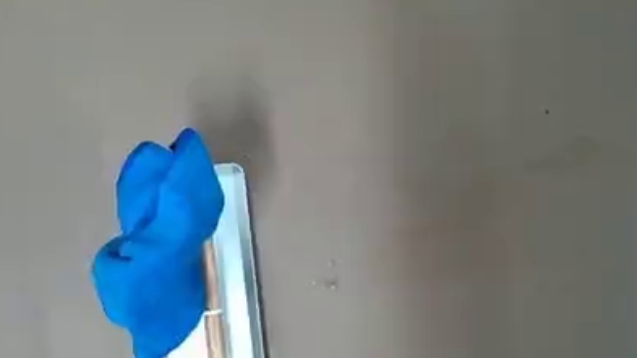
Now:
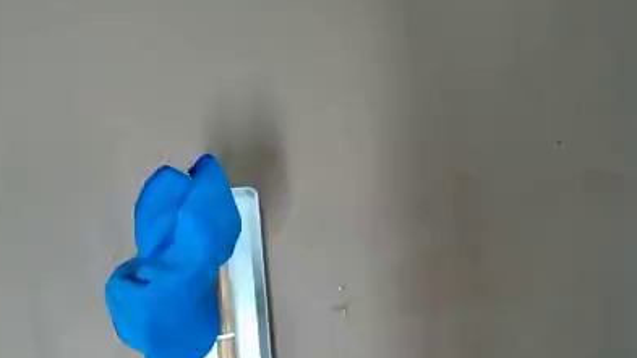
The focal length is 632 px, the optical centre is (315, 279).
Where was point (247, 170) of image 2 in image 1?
[234, 147]
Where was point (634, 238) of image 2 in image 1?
[624, 207]
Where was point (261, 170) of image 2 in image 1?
[249, 147]
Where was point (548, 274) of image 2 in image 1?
[538, 245]
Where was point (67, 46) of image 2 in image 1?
[47, 24]
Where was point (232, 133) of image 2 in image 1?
[217, 109]
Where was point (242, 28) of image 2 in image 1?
[224, 2]
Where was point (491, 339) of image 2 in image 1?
[482, 311]
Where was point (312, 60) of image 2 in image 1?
[295, 33]
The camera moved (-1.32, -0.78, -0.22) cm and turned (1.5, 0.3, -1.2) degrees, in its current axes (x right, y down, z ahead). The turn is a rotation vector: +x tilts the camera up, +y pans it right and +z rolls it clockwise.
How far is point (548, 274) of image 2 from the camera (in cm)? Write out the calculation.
In image 1: (538, 245)
Lens distortion: small
With the camera's turn undone = (538, 245) rotated by (-1.5, -0.3, 1.2) degrees = (535, 266)
Disparity in x = 535 - 548 = -13 px
Pixels from centre = 535 - 315 = 220 px
Depth = (focal length * move right - pixels from centre * move ahead) / disparity = (632 * (-1.32) - 220 * (-0.22)) / (-13) = (-834.24 - (-48.4)) / (-13) = -785.84 / (-13) = 60.4 cm
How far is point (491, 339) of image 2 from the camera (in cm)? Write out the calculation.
In image 1: (482, 311)
Lens distortion: small
With the camera's turn undone = (482, 311) rotated by (-1.5, -0.3, 1.2) degrees = (478, 331)
Disparity in x = 478 - 491 = -13 px
Pixels from centre = 478 - 315 = 163 px
Depth = (focal length * move right - pixels from centre * move ahead) / disparity = (632 * (-1.32) - 163 * (-0.22)) / (-13) = (-834.24 - (-35.86)) / (-13) = -798.38 / (-13) = 61.4 cm
